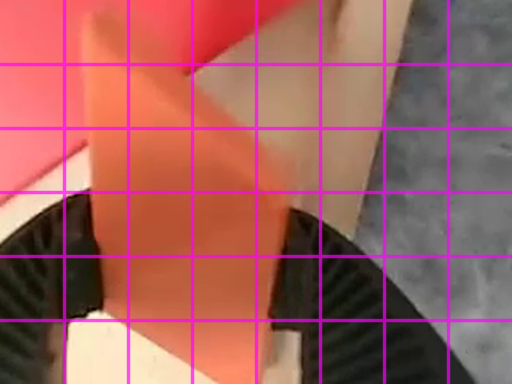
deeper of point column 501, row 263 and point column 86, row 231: Point column 501, row 263
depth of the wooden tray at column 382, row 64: 127 mm
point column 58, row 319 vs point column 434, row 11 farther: Point column 434, row 11
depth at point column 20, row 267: 107 mm
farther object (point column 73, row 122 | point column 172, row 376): Point column 172, row 376
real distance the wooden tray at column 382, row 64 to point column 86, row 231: 52 mm
